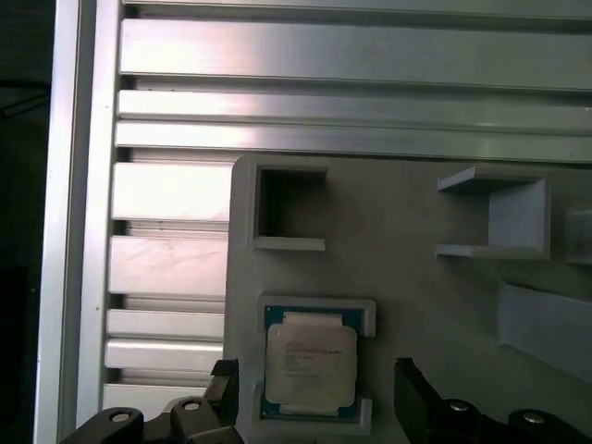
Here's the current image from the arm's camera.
Query: Find the cpu and give the pixel.
Result: (309, 363)
Query: So how far is the spot at pixel (378, 363) from the spot at pixel (92, 159)?
Result: 18.8 cm
Query: If you stretched a string from the spot at pixel (416, 23) straight to the spot at pixel (389, 75), how long would it be?
Result: 3.4 cm
